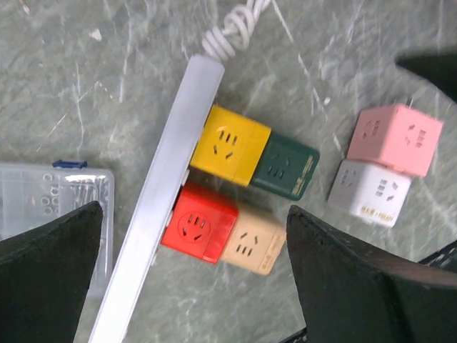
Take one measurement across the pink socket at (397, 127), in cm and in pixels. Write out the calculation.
Actual size: about 6.2 cm
Opposite edges: (387, 167), (404, 105)
Size in pixels = sqrt((404 - 387)^2 + (167 - 105)^2) = 64 px
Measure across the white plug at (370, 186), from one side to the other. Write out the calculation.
Actual size: about 5.6 cm
Opposite edges: (359, 217), (379, 165)
Size in pixels = sqrt((379 - 359)^2 + (217 - 165)^2) = 56 px
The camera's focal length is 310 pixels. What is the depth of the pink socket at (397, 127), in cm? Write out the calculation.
Distance = focal length * actual size / size in pixels = 310 * 6.2 / 64 = 30.0 cm
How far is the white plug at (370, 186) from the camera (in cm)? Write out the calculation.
Distance = focal length * actual size / size in pixels = 310 * 5.6 / 56 = 31.0 cm
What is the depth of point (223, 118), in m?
0.279
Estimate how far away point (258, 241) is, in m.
0.312
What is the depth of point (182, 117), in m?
0.259
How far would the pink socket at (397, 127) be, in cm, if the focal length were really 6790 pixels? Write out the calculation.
Distance = focal length * actual size / size in pixels = 6790 * 6.2 / 64 = 657.8 cm
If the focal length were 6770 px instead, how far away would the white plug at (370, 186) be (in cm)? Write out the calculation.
Distance = focal length * actual size / size in pixels = 6770 * 5.6 / 56 = 677.0 cm
